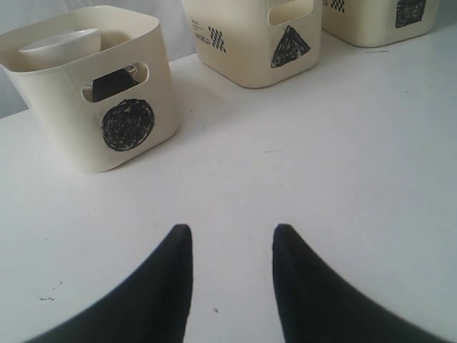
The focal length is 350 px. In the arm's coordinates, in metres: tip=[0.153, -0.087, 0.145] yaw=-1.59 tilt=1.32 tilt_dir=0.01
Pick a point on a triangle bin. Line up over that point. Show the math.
Triangle bin: pixel (243, 58)
Spot straight below the gripper: below the image
Error right in the image ≈ 0.011 m
Error up in the image ≈ 0.427 m
Image right, in the arm's axes = (cos(yaw), sin(yaw)) = (cos(-1.59), sin(-1.59)) = (-0.019, -1.000)
Image up, in the arm's axes = (-sin(yaw), cos(yaw)) = (1.000, -0.019)
Move = error right · image right + error up · image up = 0.011 · (-0.019, -1.000) + 0.427 · (1.000, -0.019) = (0.427, -0.019) m
Goal = tip + move = (0.153, -0.087) + (0.427, -0.019) = (0.580, -0.106) m
Length of the move = √(0.427² + (-0.019)²) = 0.427 m
Already lined up (within 0.02 m)? 0.427 ≥ 0.02, so no
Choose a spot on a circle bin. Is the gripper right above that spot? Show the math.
Circle bin: pixel (58, 121)
Spot straight below the gripper: below the image
Error right in the image ≈ -0.193 m
Error up in the image ≈ 0.251 m
Image right, in the arm's axes = (cos(yaw), sin(yaw)) = (cos(-1.59), sin(-1.59)) = (-0.019, -1.000)
Image up, in the arm's axes = (-sin(yaw), cos(yaw)) = (1.000, -0.019)
Move = error right · image right + error up · image up = -0.193 · (-0.019, -1.000) + 0.251 · (1.000, -0.019) = (0.255, 0.188) m
Goal = tip + move = (0.153, -0.087) + (0.255, 0.188) = (0.408, 0.101) m
Length of the move = √(0.255² + 0.188²) = 0.317 m
Lined up (within 0.02 m)? 0.317 ≥ 0.02, so no
